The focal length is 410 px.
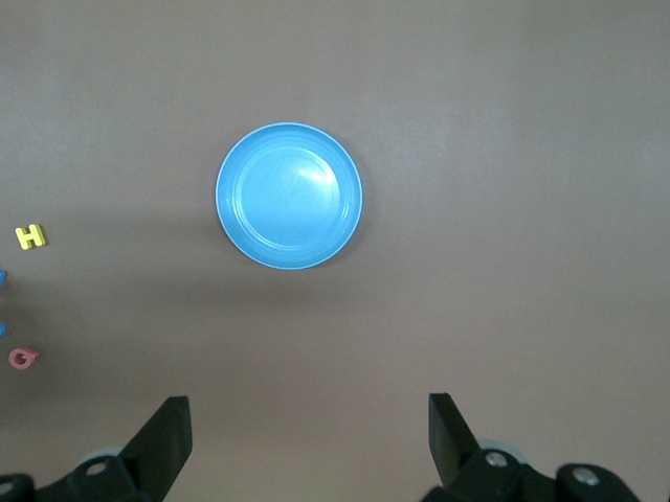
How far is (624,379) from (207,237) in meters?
0.660

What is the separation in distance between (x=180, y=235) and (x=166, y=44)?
25.7cm

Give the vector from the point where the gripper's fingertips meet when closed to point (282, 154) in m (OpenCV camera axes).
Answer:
(-0.065, -0.195, 0.391)

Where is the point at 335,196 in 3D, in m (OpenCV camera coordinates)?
(-0.003, -0.079, 0.564)

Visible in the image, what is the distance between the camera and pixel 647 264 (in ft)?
1.918

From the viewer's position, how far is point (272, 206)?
566 millimetres

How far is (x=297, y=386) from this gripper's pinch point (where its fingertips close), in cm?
47.2

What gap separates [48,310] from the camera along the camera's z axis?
1.946 feet

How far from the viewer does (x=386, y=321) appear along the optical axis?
23.46 inches

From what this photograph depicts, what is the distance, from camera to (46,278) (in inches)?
23.06

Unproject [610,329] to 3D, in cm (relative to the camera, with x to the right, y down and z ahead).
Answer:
(40.9, 11.6, 60.0)

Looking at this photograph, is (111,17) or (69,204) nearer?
(111,17)

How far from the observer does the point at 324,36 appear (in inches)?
21.06

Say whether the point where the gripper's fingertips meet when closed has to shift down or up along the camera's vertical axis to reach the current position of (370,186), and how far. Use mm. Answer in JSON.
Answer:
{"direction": "up", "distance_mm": 152}

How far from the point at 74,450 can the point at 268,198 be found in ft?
1.646

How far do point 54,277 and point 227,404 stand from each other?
31.4cm

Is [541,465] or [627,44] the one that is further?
[541,465]

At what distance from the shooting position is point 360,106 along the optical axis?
55.0cm

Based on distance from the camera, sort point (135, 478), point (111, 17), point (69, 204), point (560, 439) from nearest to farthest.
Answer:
point (135, 478), point (111, 17), point (69, 204), point (560, 439)

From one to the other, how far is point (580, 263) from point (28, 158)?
2.612 ft

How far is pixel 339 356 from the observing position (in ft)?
1.982

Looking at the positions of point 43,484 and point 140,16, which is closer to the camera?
point 140,16

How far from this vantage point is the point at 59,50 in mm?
535

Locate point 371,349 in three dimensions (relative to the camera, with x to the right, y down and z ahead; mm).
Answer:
(50, 145, 603)

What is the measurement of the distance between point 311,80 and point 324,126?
63 millimetres

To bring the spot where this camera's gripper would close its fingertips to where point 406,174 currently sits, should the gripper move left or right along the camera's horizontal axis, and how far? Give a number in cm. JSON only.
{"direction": "right", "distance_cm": 10.7}

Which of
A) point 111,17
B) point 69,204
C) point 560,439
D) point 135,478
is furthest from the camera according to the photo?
point 560,439
